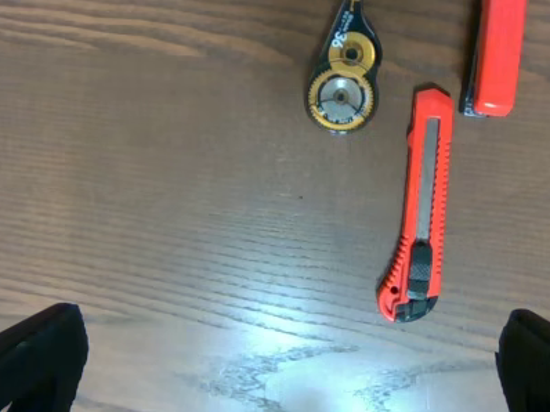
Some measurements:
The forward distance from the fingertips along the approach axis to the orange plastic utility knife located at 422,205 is 6.9 inches.
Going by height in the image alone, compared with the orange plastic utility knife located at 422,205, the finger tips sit lower.
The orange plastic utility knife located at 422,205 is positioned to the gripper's right.
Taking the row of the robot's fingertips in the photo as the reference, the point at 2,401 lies below it.
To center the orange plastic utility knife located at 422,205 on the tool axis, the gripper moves 3.3 inches to the right and 2.8 inches down.
